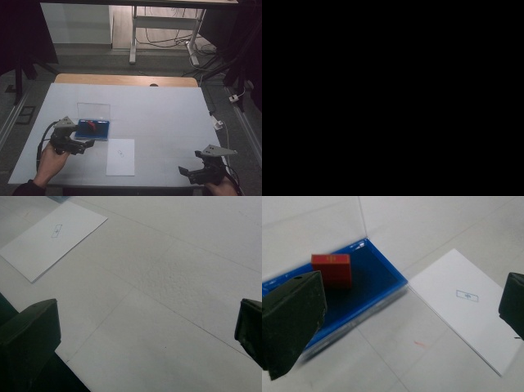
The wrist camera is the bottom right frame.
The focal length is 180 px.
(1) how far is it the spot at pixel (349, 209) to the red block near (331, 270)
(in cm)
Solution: Going straight from the spot at pixel (349, 209) to the red block near (331, 270) covers 15.8 centimetres.
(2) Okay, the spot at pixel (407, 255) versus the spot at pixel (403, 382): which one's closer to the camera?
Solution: For the spot at pixel (407, 255) versus the spot at pixel (403, 382), closer to the camera is the spot at pixel (403, 382).
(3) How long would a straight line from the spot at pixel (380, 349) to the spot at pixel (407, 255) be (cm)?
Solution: Between the spot at pixel (380, 349) and the spot at pixel (407, 255), the distance is 13.5 centimetres.
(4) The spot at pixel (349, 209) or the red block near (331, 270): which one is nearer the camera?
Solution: Between the spot at pixel (349, 209) and the red block near (331, 270), the one more in the foreground is the red block near (331, 270).
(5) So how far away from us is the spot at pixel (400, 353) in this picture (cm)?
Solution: Measured from the camera, the spot at pixel (400, 353) is 18.1 centimetres away.
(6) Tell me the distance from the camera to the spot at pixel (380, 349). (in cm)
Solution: The distance between the lens and the spot at pixel (380, 349) is 18.0 centimetres.
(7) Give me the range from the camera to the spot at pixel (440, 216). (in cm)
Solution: Relative to the camera, the spot at pixel (440, 216) sits at a depth of 30.6 centimetres.
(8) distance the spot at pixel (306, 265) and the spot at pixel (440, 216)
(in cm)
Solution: Straight-line distance, the spot at pixel (306, 265) to the spot at pixel (440, 216): 23.4 centimetres.
